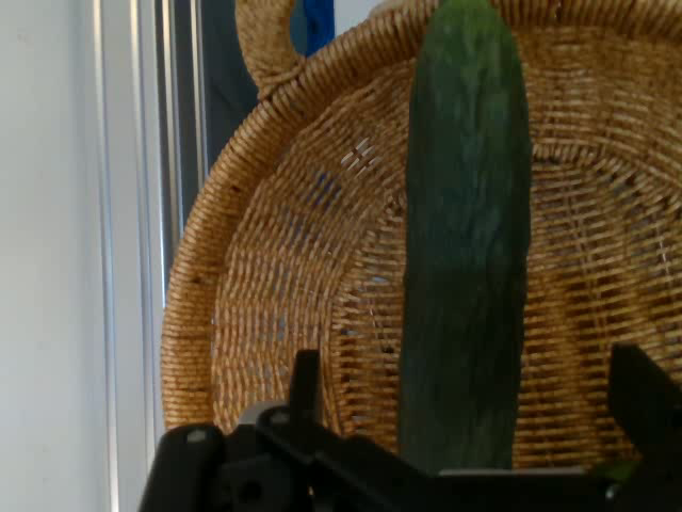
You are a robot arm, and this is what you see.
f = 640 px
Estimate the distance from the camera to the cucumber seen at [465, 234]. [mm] 191
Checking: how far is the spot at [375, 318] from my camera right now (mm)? 293
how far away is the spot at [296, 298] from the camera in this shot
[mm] 290
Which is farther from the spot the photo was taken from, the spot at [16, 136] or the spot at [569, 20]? spot at [16, 136]
